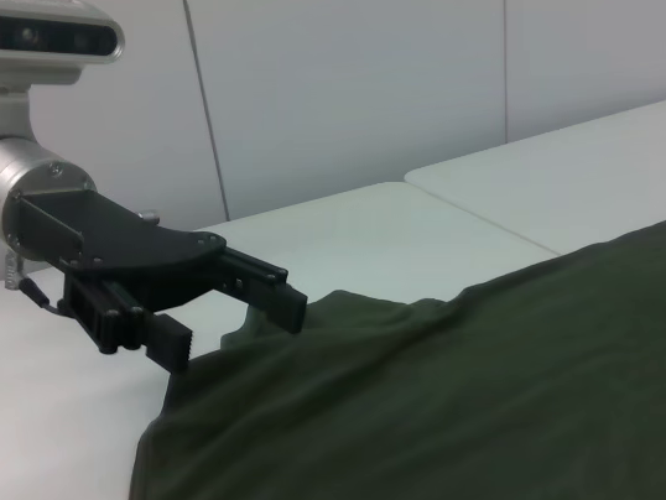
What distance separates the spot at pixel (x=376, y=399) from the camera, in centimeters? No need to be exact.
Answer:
48 centimeters
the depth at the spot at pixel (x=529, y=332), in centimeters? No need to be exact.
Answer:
54 centimeters
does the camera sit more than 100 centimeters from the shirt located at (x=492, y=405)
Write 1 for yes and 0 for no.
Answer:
0
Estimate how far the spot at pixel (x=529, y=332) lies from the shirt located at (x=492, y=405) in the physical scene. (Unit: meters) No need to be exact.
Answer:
0.09 meters
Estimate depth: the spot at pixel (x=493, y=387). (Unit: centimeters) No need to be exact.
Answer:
48 centimeters
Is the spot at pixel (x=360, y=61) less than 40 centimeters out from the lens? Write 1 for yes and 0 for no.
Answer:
0
